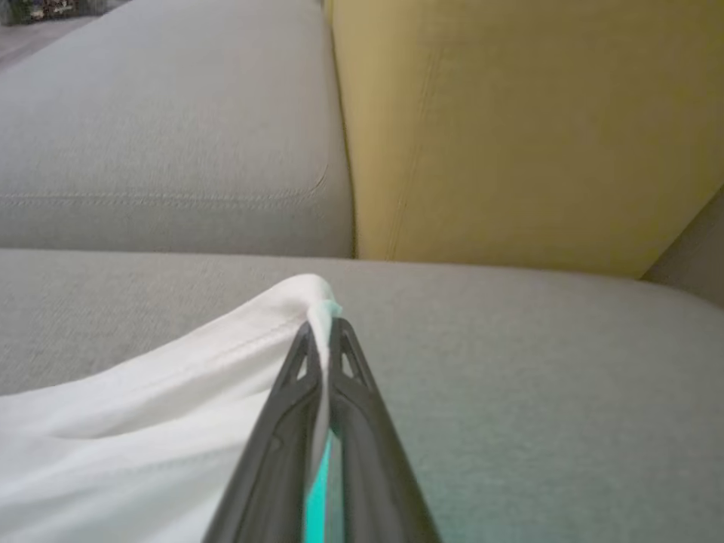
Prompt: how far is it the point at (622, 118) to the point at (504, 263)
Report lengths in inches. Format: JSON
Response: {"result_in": 5}

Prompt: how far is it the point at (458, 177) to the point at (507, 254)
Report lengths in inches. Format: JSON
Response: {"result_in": 4}

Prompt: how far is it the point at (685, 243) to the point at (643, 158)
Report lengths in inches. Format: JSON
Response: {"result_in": 6}

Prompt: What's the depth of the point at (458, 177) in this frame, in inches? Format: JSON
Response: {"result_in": 12}

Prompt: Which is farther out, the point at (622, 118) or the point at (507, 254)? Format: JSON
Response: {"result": "point at (507, 254)"}

